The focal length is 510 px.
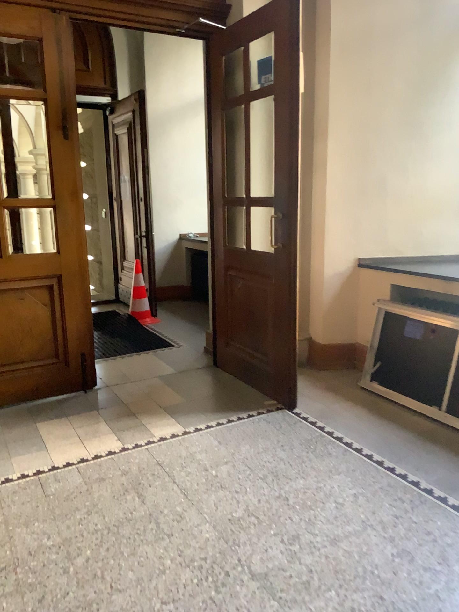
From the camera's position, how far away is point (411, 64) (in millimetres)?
3920

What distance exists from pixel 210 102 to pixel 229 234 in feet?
3.43

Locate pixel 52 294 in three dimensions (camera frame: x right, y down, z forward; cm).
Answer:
(-126, -4, 365)

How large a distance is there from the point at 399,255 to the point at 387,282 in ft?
1.22

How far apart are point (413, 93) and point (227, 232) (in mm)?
1813

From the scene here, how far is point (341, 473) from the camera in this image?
267 cm

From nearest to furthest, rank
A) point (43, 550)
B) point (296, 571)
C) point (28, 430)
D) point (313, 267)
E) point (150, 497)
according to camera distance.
1. point (296, 571)
2. point (43, 550)
3. point (150, 497)
4. point (28, 430)
5. point (313, 267)

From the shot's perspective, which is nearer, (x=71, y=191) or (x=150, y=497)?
(x=150, y=497)

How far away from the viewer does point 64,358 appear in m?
3.79

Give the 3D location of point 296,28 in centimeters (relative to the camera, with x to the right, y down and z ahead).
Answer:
(43, -173, 324)

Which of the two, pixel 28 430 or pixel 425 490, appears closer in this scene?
pixel 425 490

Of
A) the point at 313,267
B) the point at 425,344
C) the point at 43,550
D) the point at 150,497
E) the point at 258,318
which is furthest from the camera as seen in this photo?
the point at 313,267

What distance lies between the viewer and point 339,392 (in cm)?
377

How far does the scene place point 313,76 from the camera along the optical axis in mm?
3951

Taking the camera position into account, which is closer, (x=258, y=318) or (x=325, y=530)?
(x=325, y=530)

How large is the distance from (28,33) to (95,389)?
98.1 inches

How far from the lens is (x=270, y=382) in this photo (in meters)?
3.66

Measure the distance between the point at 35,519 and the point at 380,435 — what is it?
6.46 ft

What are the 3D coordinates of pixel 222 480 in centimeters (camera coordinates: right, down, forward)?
(-3, 93, 262)

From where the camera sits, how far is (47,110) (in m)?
3.44

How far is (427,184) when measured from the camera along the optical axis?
4.11 m

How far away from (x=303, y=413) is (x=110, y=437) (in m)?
1.27

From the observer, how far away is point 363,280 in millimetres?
4125
